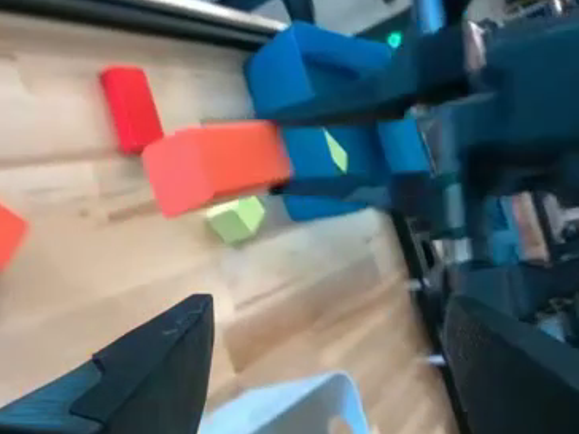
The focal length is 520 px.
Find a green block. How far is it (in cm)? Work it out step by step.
Position in the image: (234, 217)
Edges: (212, 227), (265, 214)
Apparent size = sqrt((265 - 212)**2 + (227 - 214)**2) = 55 px
True size ~ 4.4 cm
Distance = focal length * true size / apparent size = 520 * 4.4 / 55 = 41.6 cm
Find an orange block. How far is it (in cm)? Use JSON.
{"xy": [213, 162], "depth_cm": 21.4}
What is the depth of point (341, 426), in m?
0.42
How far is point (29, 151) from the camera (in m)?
0.31
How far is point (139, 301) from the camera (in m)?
0.34
